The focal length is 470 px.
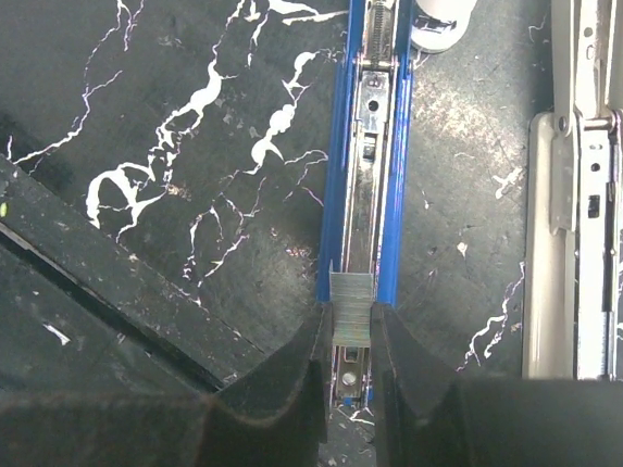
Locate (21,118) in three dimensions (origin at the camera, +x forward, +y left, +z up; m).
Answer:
(0.220, 0.127, 0.050)

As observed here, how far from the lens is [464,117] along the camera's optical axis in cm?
19.7

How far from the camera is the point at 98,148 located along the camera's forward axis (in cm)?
21.8

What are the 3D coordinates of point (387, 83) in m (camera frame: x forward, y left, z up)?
(0.176, -0.029, 0.057)

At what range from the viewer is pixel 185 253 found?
0.724 ft

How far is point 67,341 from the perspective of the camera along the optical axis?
238 millimetres

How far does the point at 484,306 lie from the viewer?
20.9 cm

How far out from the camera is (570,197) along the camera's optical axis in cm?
17.3

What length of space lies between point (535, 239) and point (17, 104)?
0.233 meters

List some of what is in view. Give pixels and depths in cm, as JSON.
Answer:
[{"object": "blue stapler", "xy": [368, 136], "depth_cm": 17.9}]

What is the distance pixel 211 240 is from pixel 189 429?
182 mm

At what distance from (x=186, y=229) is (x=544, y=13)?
0.590 feet

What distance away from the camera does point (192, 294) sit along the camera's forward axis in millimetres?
223

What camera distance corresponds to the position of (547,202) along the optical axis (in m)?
0.190

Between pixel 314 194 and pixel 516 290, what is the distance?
0.101 meters

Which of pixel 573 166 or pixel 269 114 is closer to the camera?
pixel 573 166

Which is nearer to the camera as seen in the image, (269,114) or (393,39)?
(393,39)
